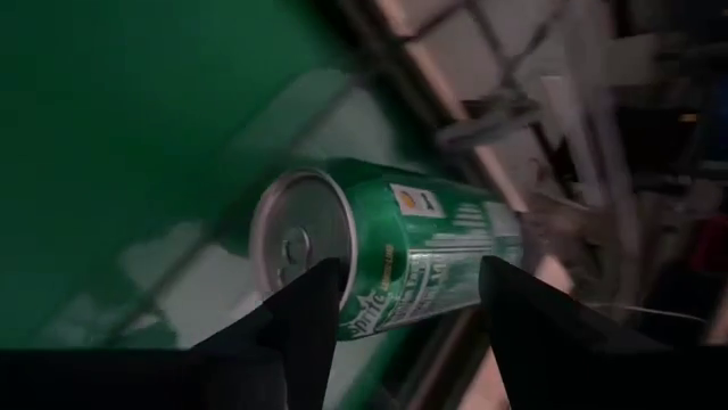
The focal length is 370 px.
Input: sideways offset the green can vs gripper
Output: Left 0.1 cm
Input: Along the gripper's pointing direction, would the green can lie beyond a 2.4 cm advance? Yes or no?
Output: No
